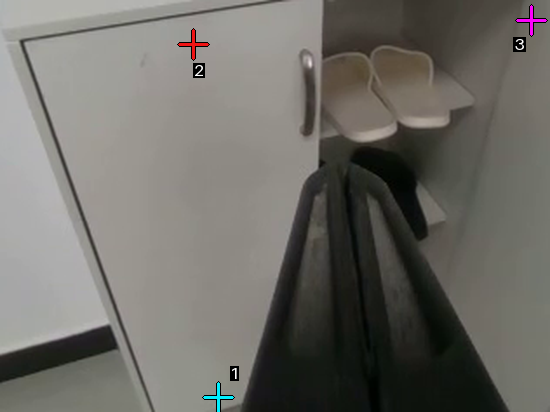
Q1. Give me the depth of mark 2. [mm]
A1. 445

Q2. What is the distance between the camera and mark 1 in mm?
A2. 785

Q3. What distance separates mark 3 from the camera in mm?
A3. 557

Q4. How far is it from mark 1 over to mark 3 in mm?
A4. 603

